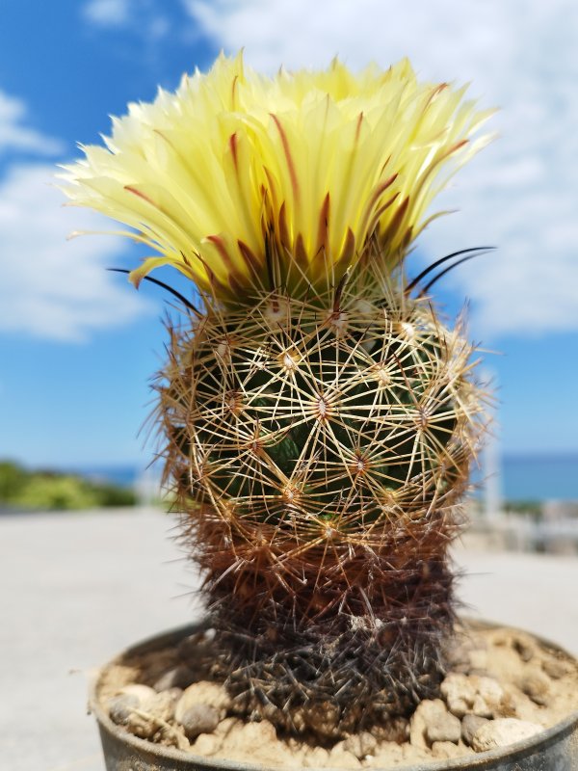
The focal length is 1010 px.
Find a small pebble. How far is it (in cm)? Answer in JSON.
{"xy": [503, 733], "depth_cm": 14.9}
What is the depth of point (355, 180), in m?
0.149
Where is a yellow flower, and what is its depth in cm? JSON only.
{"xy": [278, 172], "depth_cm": 15.1}
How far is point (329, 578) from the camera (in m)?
0.151
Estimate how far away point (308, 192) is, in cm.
15.1
